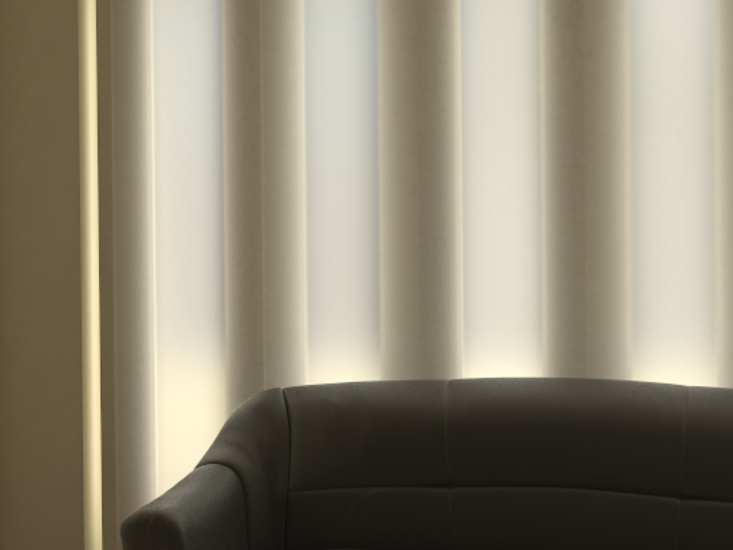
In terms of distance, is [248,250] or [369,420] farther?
[248,250]

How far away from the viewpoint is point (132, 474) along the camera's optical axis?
457cm

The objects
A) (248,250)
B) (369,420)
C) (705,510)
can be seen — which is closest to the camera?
(705,510)

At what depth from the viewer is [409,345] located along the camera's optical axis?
4323 millimetres

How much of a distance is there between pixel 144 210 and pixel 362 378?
98 cm

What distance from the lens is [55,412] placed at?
4.65 metres

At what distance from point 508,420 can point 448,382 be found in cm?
27

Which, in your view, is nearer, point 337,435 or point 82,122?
point 337,435

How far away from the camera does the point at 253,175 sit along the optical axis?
4.41 m

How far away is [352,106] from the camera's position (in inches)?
170

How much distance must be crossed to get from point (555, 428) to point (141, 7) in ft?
6.74

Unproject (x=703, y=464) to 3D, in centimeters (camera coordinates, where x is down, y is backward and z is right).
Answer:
(54, -372, 97)

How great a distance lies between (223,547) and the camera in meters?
3.71

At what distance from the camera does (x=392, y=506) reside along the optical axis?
3904 millimetres

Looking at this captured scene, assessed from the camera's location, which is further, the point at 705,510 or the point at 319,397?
the point at 319,397

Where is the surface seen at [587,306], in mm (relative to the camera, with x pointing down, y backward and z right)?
(101, -4184, 718)

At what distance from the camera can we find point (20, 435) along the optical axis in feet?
15.4

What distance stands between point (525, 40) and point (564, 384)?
113cm

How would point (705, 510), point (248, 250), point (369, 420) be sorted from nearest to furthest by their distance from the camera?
point (705, 510)
point (369, 420)
point (248, 250)

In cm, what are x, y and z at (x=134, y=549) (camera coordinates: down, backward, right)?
(74, -347, -63)

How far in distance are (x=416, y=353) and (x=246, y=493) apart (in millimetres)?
768

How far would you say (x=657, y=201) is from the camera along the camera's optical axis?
4116 millimetres

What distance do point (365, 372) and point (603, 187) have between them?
101 cm
